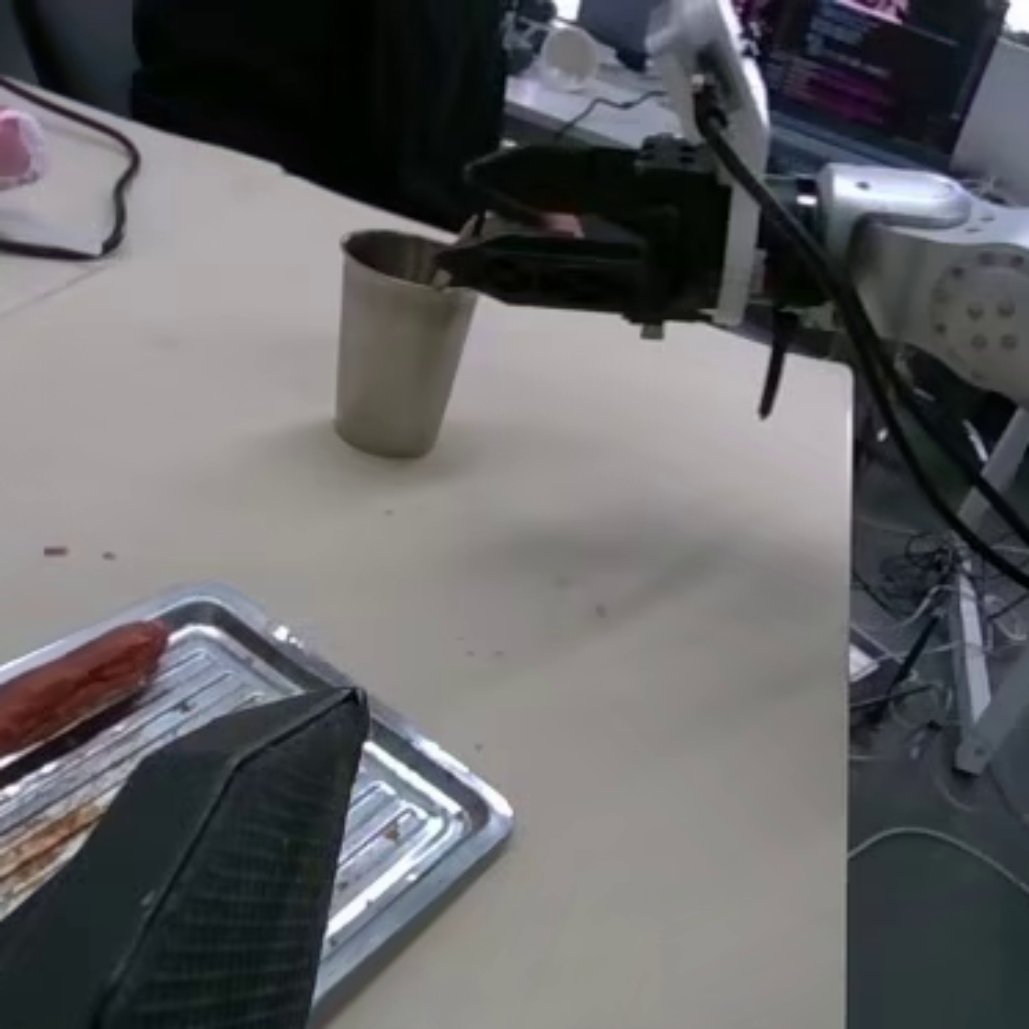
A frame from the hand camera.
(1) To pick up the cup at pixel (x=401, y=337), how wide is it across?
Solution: 5.0 centimeters
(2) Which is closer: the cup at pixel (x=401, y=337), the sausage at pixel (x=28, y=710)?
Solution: The sausage
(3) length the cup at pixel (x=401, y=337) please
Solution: 9.6 centimeters
